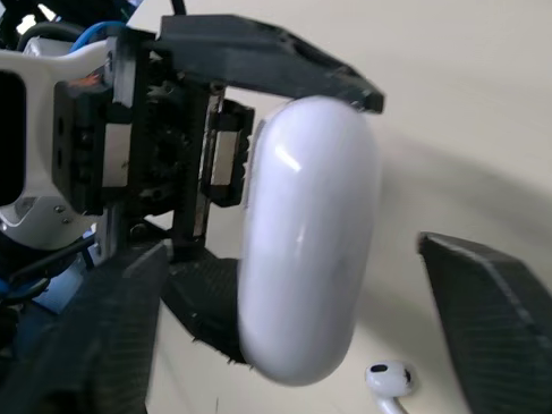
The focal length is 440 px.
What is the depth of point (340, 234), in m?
0.073
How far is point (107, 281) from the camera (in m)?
0.075
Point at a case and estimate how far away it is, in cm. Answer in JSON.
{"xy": [308, 241], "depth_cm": 7.3}
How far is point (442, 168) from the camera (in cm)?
20.2
